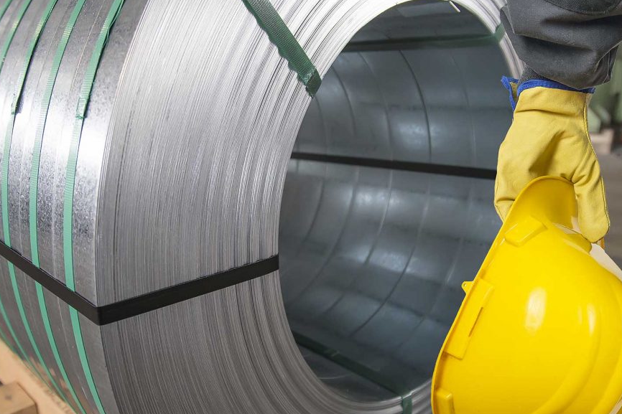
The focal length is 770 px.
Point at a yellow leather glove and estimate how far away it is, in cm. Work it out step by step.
Location: (551, 150)
Opposite edges: (516, 80), (592, 242)
Size in pixels = sqrt((592 - 516)^2 + (242 - 80)^2) = 179 px
Real size ≈ 15.8 cm
Distance from the camera = focal length * real size / size in pixels = 770 * 15.8 / 179 = 68.0 cm
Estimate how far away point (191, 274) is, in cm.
60.6
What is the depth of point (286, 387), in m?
0.688
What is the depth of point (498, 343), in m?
0.623
